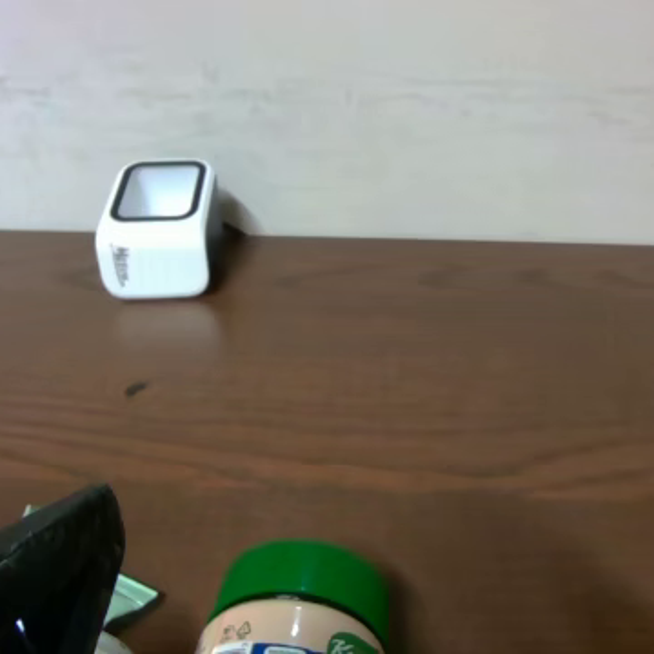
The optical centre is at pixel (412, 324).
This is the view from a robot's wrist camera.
<question>Suppose the fingertips of the gripper sit at the origin. Along the camera axes, x right, y up, z backward, where is the green screw lid, in inches?</question>
<answer>(-1.4, -2.0, -4.3)</answer>
<question>What translation, in inches, carries the fingertip point onto the jar? Express it along the camera axes: x right, y up, z backward.</question>
<answer>(-1.4, -2.3, -3.9)</answer>
